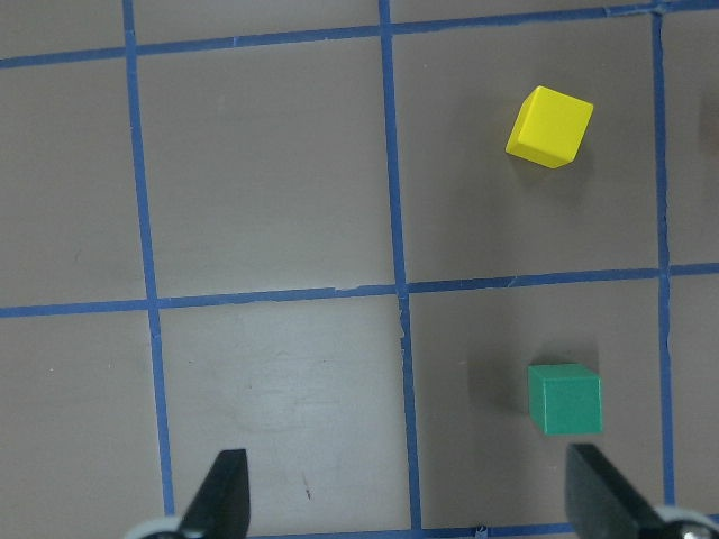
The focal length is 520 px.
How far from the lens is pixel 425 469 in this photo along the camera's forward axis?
0.495 m

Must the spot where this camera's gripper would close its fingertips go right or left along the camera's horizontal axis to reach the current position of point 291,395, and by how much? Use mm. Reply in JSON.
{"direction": "left", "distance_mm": 80}

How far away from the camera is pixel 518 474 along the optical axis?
0.492m

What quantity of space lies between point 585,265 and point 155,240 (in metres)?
0.401

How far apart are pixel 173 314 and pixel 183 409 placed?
9.2 cm

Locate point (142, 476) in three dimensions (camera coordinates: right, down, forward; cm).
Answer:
(-21.5, 20.0, 50.7)

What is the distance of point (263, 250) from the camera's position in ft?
1.604

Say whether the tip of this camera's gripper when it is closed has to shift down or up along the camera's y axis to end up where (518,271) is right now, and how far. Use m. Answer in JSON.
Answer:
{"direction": "up", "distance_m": 0.058}

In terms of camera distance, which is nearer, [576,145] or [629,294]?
[576,145]

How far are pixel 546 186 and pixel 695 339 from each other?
19.7cm

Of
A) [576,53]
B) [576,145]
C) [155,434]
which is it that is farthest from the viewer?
[155,434]

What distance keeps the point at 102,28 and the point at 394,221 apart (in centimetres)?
32.5

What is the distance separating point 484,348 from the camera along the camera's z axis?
1.596ft

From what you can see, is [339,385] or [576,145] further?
[339,385]

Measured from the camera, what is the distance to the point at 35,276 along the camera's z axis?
49.8 cm

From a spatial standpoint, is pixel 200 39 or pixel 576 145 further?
pixel 200 39

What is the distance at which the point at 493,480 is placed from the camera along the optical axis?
0.493m

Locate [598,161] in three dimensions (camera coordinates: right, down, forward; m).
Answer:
(0.214, -0.100, 0.472)

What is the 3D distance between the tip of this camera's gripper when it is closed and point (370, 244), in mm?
335

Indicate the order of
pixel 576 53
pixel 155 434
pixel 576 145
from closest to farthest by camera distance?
pixel 576 145 → pixel 576 53 → pixel 155 434

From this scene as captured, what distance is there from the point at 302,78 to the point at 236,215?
140 mm

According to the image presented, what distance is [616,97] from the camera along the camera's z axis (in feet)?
1.536

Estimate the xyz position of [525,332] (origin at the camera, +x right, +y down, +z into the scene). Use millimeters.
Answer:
(151, 57, 484)

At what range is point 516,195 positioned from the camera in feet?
1.565

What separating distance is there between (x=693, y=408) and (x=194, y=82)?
1.812 ft

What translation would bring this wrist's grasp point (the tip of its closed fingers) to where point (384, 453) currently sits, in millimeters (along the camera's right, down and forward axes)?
(9, 115, 336)

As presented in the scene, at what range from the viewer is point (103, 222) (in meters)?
0.493
